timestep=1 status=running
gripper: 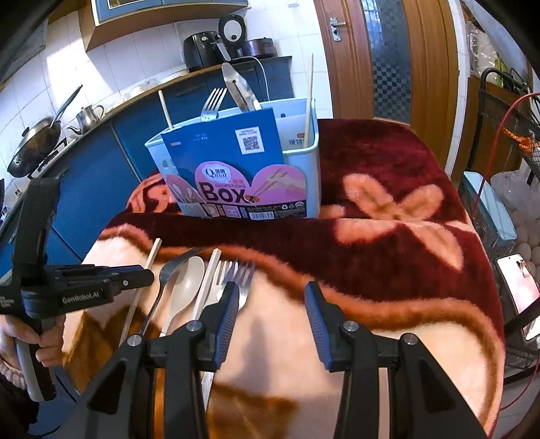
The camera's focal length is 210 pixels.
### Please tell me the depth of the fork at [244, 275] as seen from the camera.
Approximately 177 mm.

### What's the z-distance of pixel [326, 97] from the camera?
Approximately 1187 mm.

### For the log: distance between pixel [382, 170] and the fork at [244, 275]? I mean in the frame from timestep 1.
Approximately 222 mm.

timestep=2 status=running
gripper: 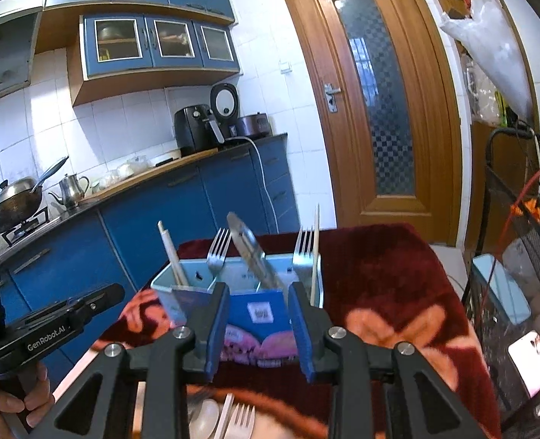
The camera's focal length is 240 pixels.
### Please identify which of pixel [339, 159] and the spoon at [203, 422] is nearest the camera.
The spoon at [203, 422].

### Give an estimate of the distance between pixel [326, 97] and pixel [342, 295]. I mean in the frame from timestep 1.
Approximately 1488 mm.

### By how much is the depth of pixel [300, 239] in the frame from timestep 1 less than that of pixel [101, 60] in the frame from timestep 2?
463 mm.

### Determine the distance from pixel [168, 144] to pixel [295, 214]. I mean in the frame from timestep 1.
Approximately 154 mm.

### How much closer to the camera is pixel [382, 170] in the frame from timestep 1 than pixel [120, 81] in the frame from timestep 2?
600 mm.

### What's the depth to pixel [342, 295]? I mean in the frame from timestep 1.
Approximately 149 mm.

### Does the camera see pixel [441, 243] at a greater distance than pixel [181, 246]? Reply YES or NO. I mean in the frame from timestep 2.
YES.

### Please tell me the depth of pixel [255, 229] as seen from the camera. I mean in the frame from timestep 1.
Approximately 217 mm.

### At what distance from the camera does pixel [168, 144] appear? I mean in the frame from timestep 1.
Approximately 179 mm.

